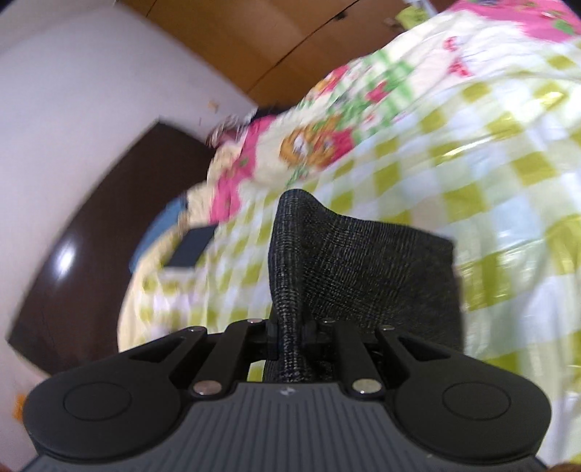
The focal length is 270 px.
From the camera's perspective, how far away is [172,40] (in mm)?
1813

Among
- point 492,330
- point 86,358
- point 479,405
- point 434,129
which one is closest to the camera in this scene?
point 479,405

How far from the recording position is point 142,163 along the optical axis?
127.6cm

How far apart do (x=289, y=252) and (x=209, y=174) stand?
1318 millimetres

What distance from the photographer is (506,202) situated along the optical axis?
23.1 centimetres

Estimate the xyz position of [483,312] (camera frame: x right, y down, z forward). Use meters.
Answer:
(0.191, 0.067, 0.205)

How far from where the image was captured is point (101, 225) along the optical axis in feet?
3.416

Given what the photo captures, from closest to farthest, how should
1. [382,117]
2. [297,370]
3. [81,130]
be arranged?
[297,370] → [382,117] → [81,130]

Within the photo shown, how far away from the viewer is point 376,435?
40mm

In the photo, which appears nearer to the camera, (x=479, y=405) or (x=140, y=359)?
(x=479, y=405)

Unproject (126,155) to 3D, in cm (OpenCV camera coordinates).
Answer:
(-88.6, -48.5, 125.5)

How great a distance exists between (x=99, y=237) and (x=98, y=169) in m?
0.440

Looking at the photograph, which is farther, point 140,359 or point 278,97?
point 278,97

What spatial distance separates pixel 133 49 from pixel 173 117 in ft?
2.677

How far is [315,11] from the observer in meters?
1.475

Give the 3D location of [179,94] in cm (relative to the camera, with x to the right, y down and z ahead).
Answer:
(-81.5, -113.4, 172.9)

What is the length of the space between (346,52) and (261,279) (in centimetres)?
203.1

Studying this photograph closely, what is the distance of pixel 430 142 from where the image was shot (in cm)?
38.2

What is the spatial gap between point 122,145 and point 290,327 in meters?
1.656

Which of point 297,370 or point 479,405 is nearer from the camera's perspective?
point 479,405

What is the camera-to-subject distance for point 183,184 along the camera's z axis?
133.6cm

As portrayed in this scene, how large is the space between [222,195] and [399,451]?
42.25 inches

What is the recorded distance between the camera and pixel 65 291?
0.864 metres
